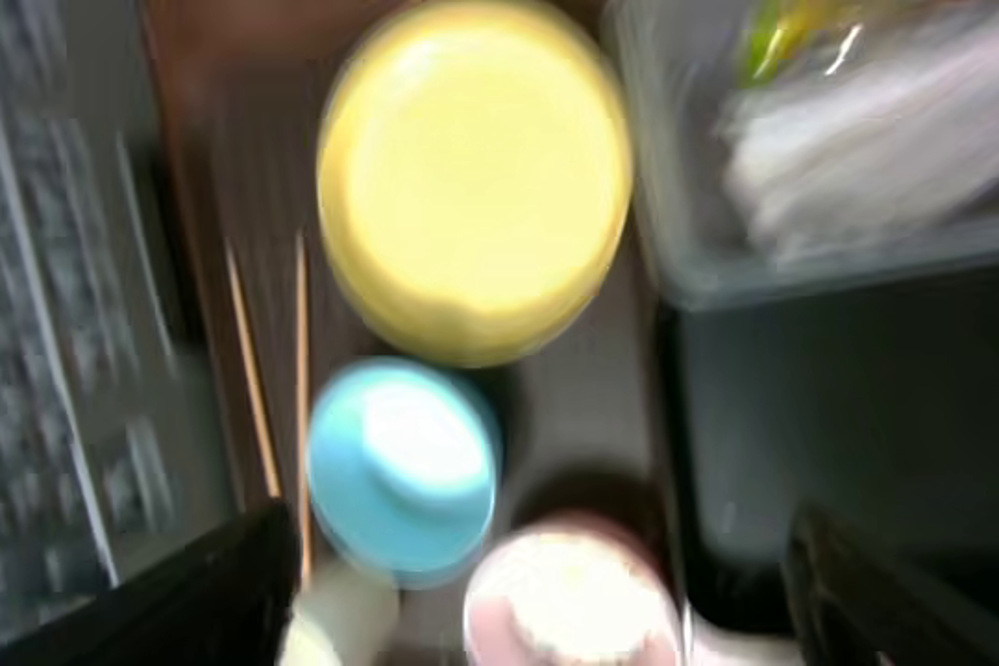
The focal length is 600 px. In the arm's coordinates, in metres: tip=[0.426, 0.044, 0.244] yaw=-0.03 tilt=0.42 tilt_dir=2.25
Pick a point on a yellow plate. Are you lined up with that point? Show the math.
Yellow plate: at (476, 176)
Going straight down, the gripper lands at: (664, 345)
Offset right in the picture ≈ -0.112 m
Offset up in the picture ≈ 0.096 m
Picture right, in the arm's axes = (cos(yaw), sin(yaw)) = (cos(-0.03), sin(-0.03)) = (1.000, -0.030)
Picture up, in the arm's axes = (-sin(yaw), cos(yaw)) = (0.030, 1.000)
Move = offset right * picture right + offset up * picture up = -0.112 * (1.000, -0.030) + 0.096 * (0.030, 1.000) = (-0.109, 0.099) m
Goal = tip + move = (0.426, 0.044) + (-0.109, 0.099) = (0.317, 0.143) m
Length of the move = sqrt((-0.109)^2 + 0.099^2) = 0.147 m
Lined up (within 0.02 m)? 0.147 >= 0.02, so no
